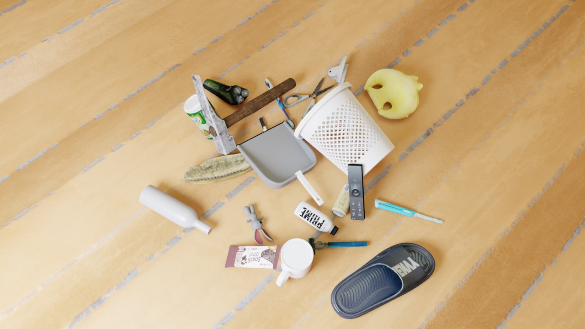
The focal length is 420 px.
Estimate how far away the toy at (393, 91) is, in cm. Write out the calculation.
Edges: (364, 87), (422, 87)
Actual span across the view ≈ 16.7 cm
Span in pixels = 422 - 364 = 58 px
Depth = focal length * actual span / span in pixels = 420 * 16.7 / 58 = 120.9 cm
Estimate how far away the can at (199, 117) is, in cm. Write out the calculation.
Edges: (193, 94), (211, 140)
Actual span across the view ≈ 13.0 cm
Span in pixels = sqrt((211 - 193)^2 + (140 - 94)^2) = 49 px
Depth = focal length * actual span / span in pixels = 420 * 13.0 / 49 = 111.4 cm
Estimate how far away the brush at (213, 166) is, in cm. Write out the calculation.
Edges: (183, 177), (249, 163)
Actual span across the view ≈ 17.6 cm
Span in pixels = sqrt((249 - 183)^2 + (177 - 163)^2) = 67 px
Depth = focal length * actual span / span in pixels = 420 * 17.6 / 67 = 110.3 cm
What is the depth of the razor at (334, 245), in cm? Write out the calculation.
Edges: (308, 242), (367, 245)
Actual span across the view ≈ 14.4 cm
Span in pixels = sqrt((367 - 308)^2 + (245 - 242)^2) = 59 px
Depth = focal length * actual span / span in pixels = 420 * 14.4 / 59 = 102.5 cm
